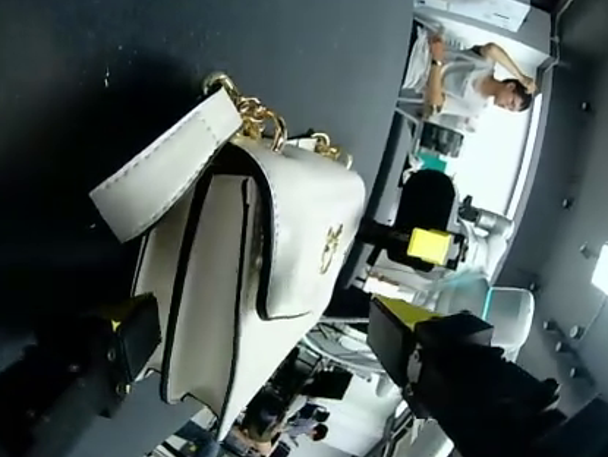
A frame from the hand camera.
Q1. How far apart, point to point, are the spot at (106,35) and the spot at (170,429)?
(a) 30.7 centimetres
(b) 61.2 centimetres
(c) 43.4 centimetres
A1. a

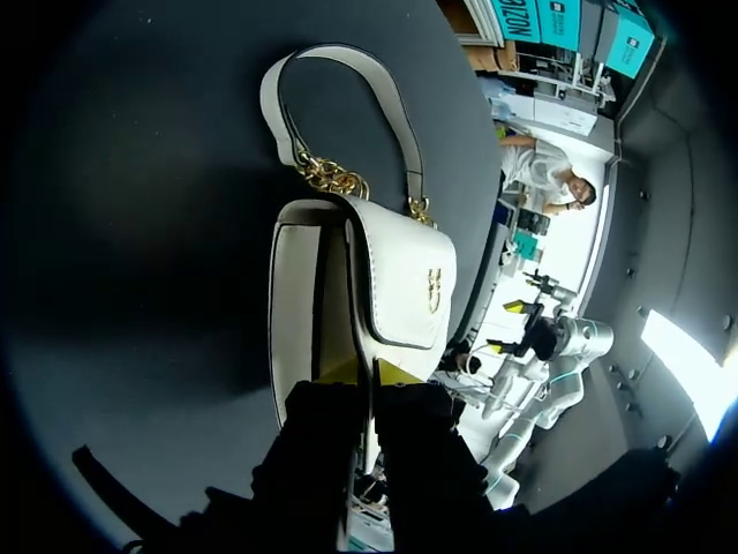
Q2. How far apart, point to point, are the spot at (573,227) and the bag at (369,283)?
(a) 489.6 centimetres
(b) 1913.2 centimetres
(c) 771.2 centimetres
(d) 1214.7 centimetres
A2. a

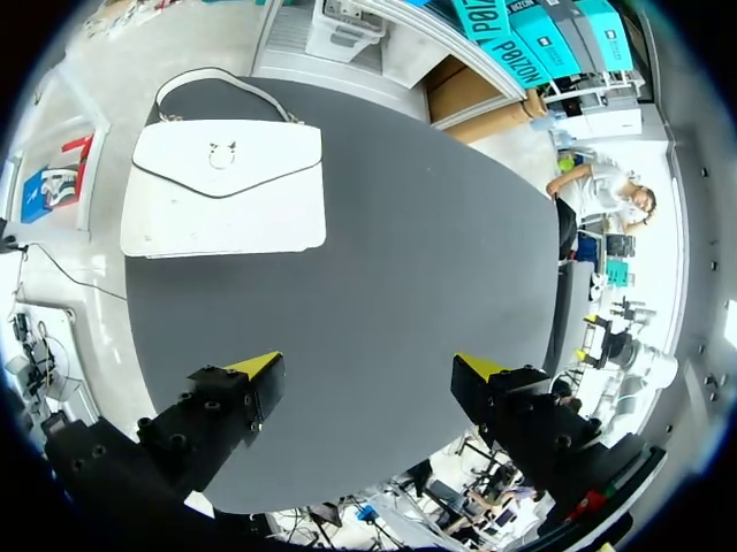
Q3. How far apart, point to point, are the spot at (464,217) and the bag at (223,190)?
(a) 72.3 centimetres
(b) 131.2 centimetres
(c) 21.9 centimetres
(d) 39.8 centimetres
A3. d

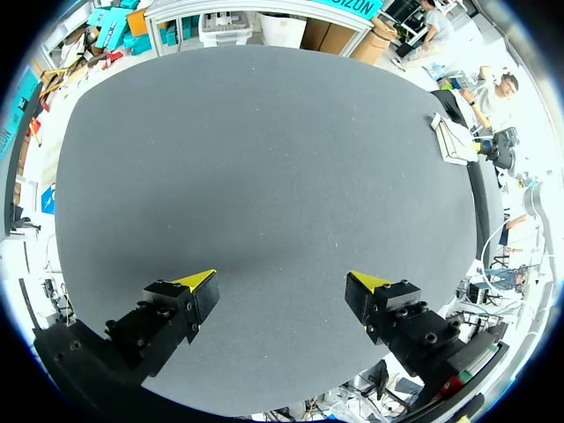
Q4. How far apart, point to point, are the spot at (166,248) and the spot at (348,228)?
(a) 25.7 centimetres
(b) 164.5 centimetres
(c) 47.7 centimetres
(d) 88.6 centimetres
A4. a

